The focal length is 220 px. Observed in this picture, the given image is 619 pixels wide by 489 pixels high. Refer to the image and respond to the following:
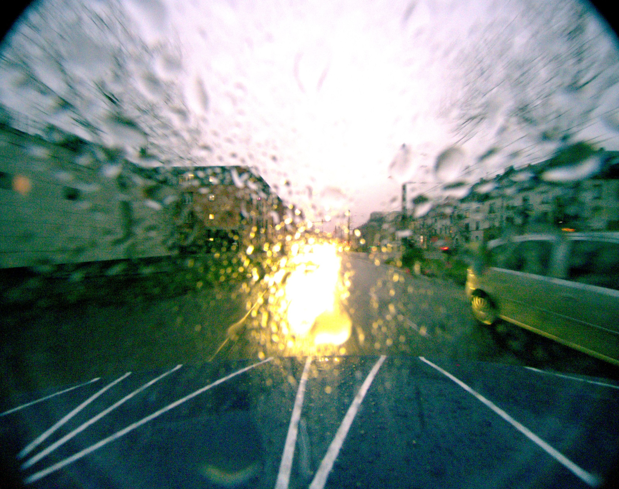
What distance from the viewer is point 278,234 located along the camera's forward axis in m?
61.7

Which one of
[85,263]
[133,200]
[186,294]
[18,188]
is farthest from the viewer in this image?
[133,200]

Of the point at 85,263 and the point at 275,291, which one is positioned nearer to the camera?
the point at 275,291

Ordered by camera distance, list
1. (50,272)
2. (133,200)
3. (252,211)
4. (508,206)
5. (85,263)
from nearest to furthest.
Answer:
1. (50,272)
2. (85,263)
3. (133,200)
4. (252,211)
5. (508,206)

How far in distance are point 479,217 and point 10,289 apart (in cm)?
6809

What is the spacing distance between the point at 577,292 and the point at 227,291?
7.76 meters

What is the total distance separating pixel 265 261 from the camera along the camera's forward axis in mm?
16557

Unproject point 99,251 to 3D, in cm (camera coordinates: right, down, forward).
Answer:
(-1136, 25, 1167)

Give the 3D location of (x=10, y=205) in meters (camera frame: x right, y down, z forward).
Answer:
(-11.52, -1.60, 8.35)

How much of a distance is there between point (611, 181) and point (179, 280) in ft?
187

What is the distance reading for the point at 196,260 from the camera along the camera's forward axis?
18.6 meters

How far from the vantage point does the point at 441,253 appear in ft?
89.2

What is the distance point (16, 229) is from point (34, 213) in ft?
2.88

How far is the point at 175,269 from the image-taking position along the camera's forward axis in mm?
12517

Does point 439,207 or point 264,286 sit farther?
point 439,207

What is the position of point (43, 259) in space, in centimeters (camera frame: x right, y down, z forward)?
(-1147, 55, 933)

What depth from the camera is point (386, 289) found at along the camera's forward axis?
7890 mm

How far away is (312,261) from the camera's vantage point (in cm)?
1400

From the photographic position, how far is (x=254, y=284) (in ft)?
29.7

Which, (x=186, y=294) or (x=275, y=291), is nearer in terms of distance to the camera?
(x=186, y=294)

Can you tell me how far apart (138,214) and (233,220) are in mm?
21809

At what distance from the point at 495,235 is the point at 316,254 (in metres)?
52.1

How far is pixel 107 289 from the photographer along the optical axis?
670 centimetres
